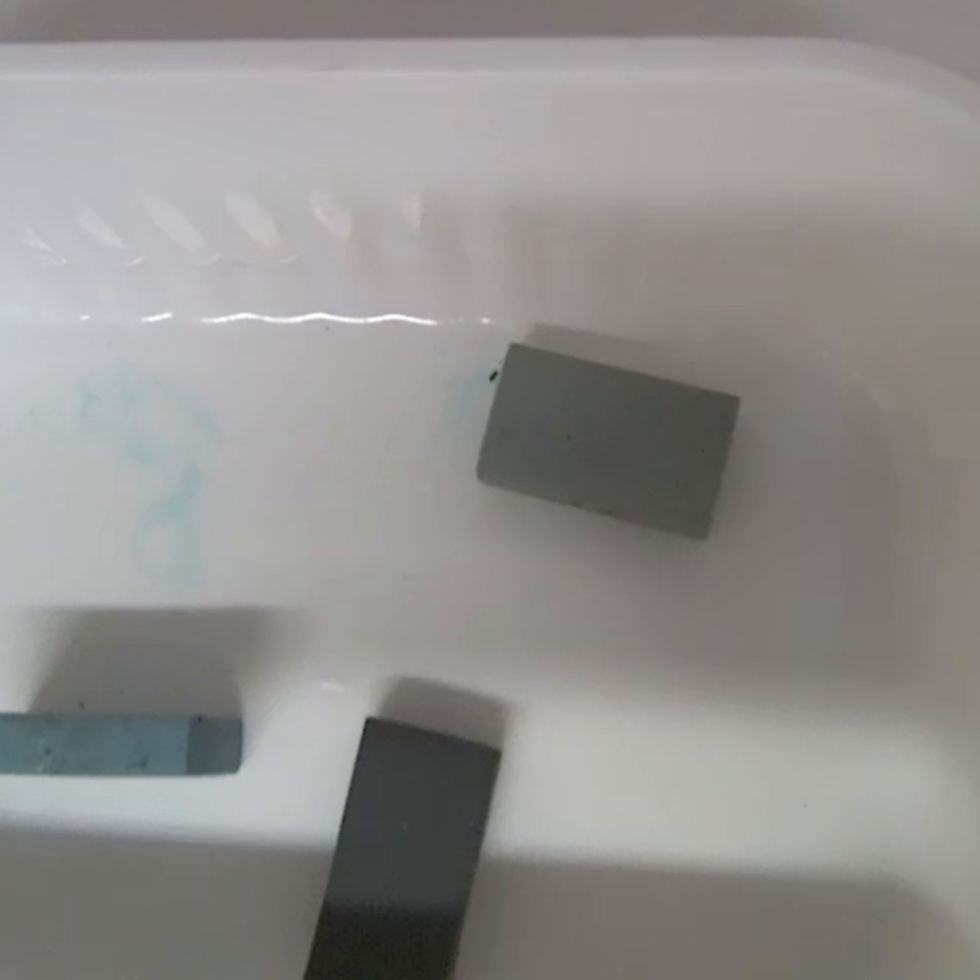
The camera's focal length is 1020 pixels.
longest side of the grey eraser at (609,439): 0.04 meters
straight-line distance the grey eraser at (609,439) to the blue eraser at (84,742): 0.10 meters
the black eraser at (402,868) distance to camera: 0.18 meters
